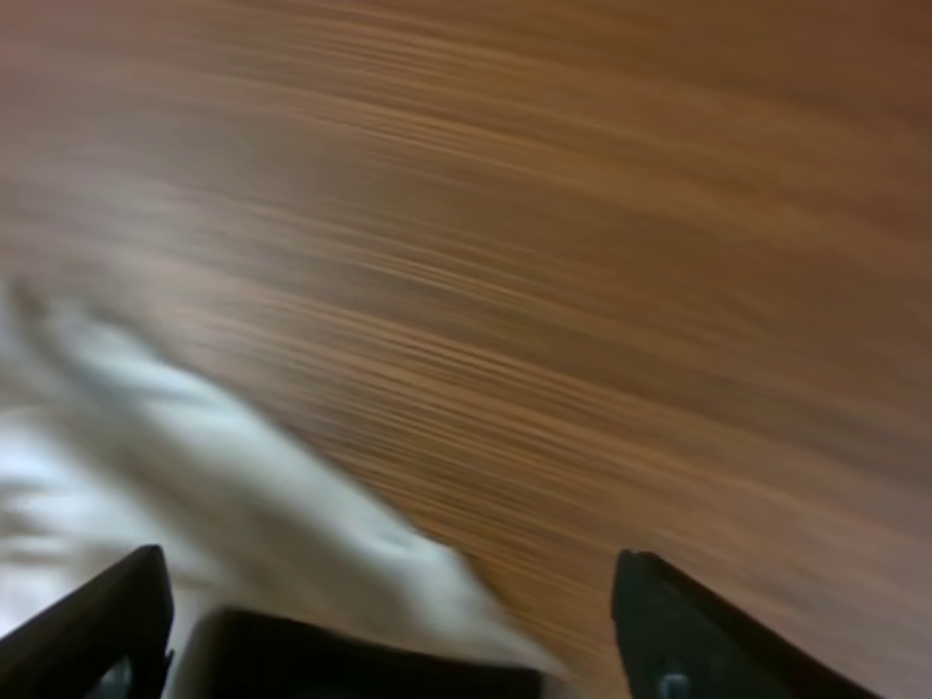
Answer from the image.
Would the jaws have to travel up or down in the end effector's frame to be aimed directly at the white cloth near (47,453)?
down
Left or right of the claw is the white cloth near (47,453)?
left
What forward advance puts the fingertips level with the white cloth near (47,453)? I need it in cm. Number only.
9.5
